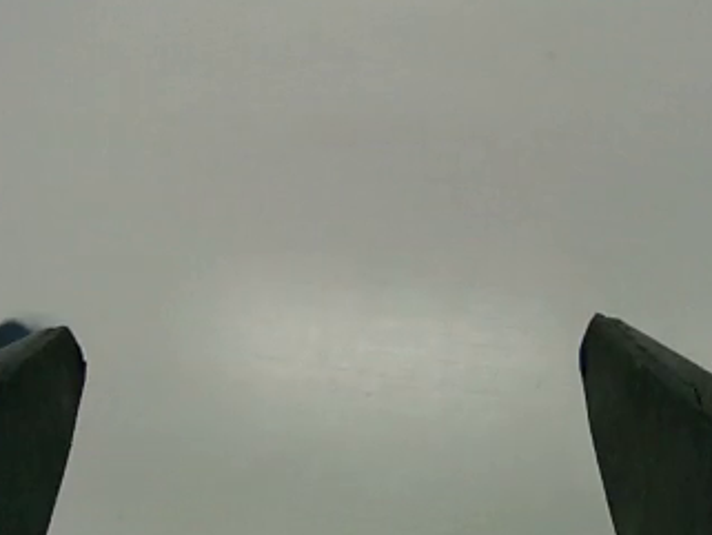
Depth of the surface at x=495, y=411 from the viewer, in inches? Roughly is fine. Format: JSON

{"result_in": 16}

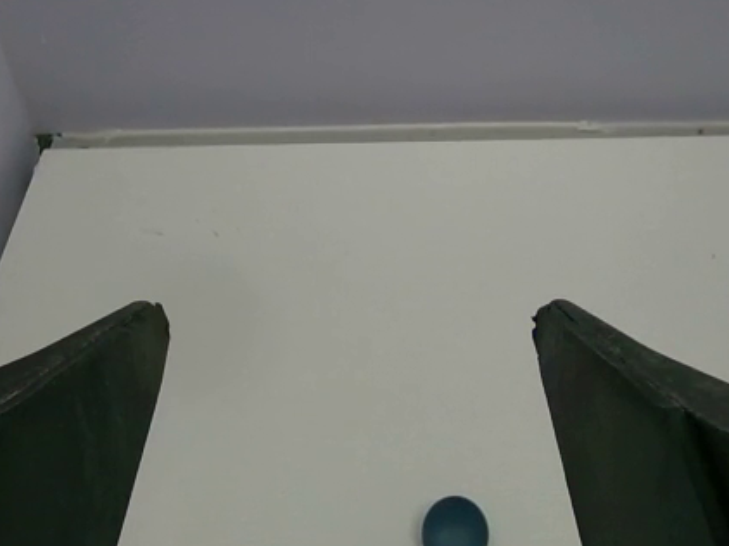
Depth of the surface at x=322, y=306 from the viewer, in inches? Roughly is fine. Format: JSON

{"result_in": 22}

